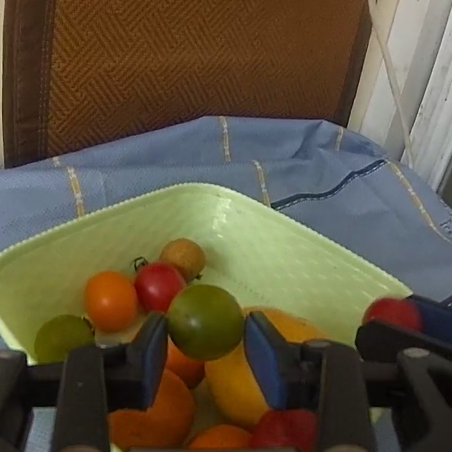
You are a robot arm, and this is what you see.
[request] Tell me how far it is between the green basket at x=281, y=235 and the green tomato at x=205, y=321. Tell me briefly.
[reply] The distance is about 0.134 m.
[request] What width must the gripper clear to close on the green tomato? Tell me briefly.
[reply] Somewhere near 0.026 m.
[request] Which has the lower depth value, the green tomato or the green basket? Tell me briefly.
[reply] That's the green tomato.
